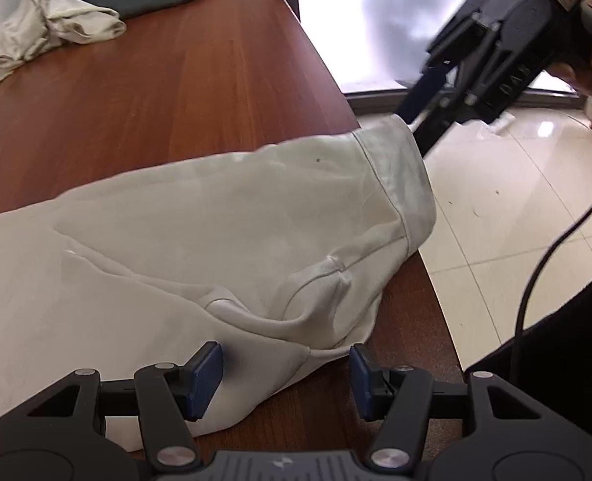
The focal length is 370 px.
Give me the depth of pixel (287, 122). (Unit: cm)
28.0 centimeters
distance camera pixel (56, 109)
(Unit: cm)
38.0 centimeters
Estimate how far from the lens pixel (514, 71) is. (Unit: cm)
13.8 centimeters
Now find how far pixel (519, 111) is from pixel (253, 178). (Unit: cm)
179.9 centimeters
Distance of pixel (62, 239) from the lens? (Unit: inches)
8.6 inches
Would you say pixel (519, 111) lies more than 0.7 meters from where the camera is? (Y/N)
Y
